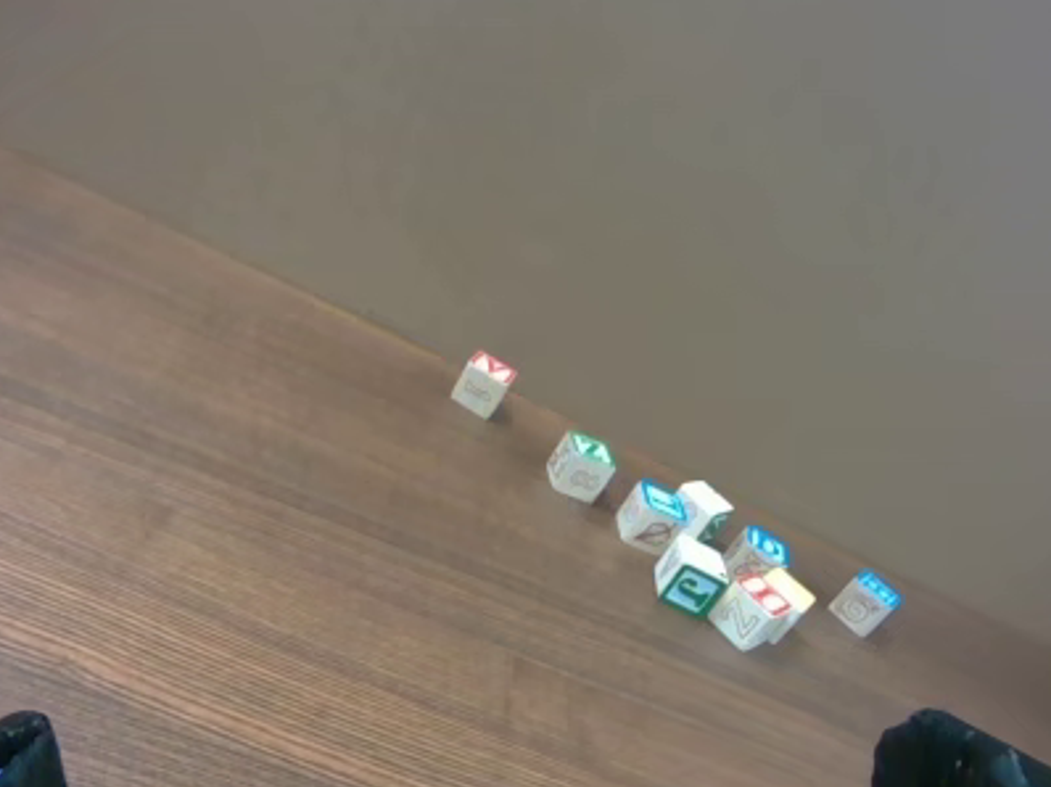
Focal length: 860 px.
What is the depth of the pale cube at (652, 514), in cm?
53.6
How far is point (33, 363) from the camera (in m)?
0.397
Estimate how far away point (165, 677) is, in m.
0.293
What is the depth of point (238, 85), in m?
0.545
